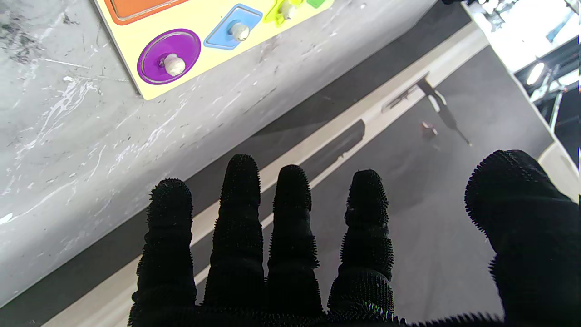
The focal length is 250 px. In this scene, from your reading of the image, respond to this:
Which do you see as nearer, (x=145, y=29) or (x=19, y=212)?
(x=145, y=29)

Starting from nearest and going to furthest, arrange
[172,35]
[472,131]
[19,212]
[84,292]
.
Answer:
1. [172,35]
2. [19,212]
3. [84,292]
4. [472,131]

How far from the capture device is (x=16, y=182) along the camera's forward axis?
0.577ft

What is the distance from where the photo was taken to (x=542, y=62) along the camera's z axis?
313.7 centimetres

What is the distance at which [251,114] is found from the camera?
423mm

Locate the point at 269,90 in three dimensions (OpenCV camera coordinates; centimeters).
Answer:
(-2.6, -11.8, 38.3)

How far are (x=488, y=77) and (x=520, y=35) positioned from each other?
11.222 ft

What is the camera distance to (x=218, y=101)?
0.962ft

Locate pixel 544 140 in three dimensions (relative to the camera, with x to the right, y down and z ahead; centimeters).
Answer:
(91.8, -9.3, 87.0)

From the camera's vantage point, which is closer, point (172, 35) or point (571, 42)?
point (172, 35)

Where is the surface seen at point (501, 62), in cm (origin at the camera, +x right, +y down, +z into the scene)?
(78.0, -37.9, 89.0)

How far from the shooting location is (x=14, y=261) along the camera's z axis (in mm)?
270

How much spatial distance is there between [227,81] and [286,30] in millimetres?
85

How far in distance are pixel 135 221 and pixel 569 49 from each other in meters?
4.755

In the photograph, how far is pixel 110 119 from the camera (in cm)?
19.1

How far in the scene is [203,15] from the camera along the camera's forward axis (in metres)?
0.166

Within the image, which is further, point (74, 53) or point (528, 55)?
point (528, 55)

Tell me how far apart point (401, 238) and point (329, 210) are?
20.4cm

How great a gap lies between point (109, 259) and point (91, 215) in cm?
13.2

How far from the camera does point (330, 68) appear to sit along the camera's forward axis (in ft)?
1.750

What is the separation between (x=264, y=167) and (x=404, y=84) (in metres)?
0.492

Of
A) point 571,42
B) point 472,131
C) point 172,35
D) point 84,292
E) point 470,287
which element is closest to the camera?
point 172,35

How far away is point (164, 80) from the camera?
0.193 metres
